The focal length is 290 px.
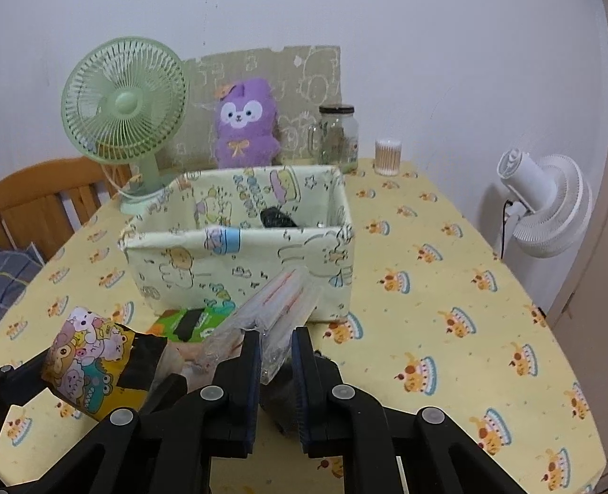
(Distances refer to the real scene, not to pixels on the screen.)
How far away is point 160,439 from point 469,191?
88.0cm

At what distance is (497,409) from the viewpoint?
168 millimetres

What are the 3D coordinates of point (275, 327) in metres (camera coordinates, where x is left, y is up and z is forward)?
(0.012, -0.036, 0.126)

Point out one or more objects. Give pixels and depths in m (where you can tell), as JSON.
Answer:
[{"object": "green pack", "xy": [192, 322], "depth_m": 0.215}, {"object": "white fan", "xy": [547, 208]}, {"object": "yellow cake-print cloth", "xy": [442, 317], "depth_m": 0.258}, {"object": "box", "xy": [229, 264], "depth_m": 0.221}]

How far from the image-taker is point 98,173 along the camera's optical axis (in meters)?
0.629

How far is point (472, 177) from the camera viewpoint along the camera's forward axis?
2.337ft

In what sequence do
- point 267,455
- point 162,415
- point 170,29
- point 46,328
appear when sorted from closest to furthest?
point 162,415 < point 267,455 < point 46,328 < point 170,29

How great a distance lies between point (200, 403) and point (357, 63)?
27.34 inches

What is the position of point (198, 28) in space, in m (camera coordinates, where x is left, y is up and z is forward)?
(0.221, 0.505, 0.492)

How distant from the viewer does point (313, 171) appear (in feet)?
1.081

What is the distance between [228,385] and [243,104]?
586 millimetres

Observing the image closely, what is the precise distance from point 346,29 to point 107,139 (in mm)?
537

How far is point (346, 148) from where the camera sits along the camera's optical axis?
22.08 inches

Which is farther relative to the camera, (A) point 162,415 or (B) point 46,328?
(B) point 46,328

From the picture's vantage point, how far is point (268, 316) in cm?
12.8

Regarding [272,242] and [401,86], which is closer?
[272,242]

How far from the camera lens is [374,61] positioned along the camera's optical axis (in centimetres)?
55.8

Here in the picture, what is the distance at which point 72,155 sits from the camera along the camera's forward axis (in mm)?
610
